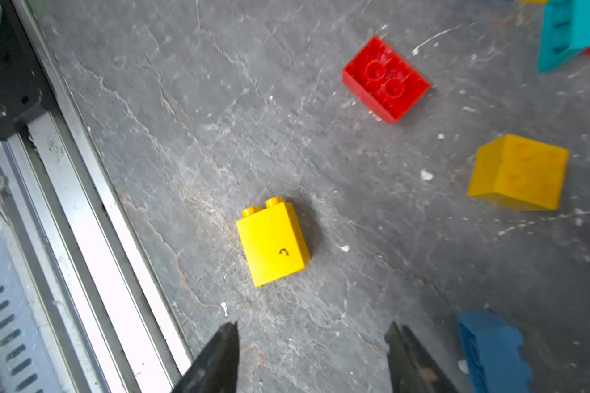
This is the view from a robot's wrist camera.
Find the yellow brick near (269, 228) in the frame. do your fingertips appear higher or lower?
The fingertips are lower in the frame.
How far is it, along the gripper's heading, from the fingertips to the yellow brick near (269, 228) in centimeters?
7.7 centimetres or so.
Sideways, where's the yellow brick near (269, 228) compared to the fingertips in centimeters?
Estimate: 2.9 centimetres to the left.
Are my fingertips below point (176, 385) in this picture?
No.
